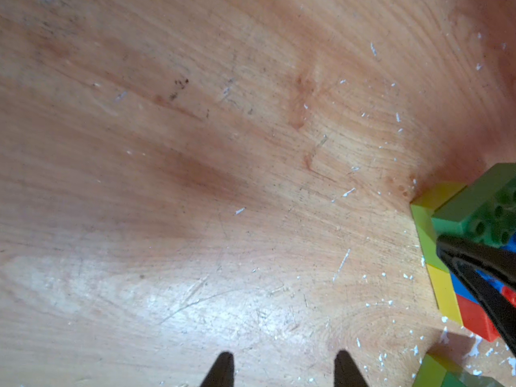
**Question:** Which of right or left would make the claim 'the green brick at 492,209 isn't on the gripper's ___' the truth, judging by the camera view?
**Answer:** Left

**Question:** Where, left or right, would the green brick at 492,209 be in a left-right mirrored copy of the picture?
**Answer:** Left

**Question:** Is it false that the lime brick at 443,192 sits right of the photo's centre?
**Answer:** No

